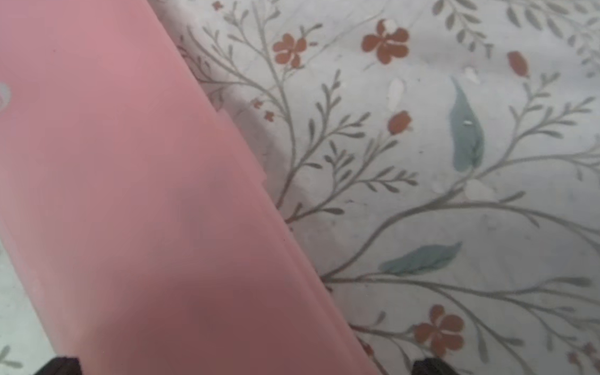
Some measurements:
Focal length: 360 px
**does the camera sit more than 30cm from pixel (351,237)**
no

**Between pixel (118,76) and pixel (351,237), how far is it, in cm? Just the number.**
9.9

**20cm: is pixel (260,175) farther than that from the camera?**
no

